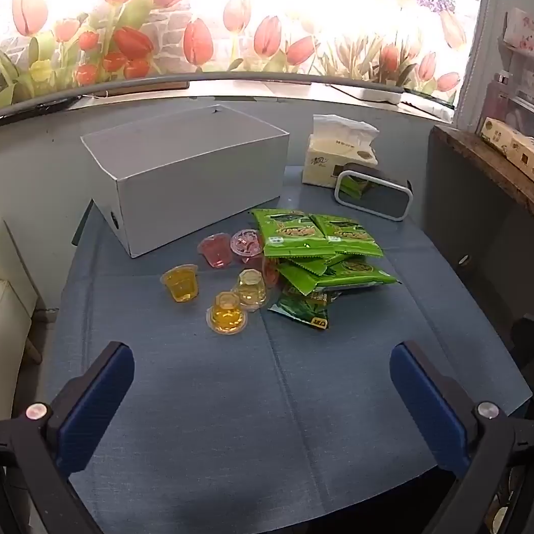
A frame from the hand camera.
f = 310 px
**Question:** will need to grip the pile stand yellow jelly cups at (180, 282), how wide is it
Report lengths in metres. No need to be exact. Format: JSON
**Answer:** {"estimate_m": 0.04}

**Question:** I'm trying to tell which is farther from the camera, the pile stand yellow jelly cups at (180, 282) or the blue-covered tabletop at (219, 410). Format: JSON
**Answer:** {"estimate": "pile stand yellow jelly cups"}

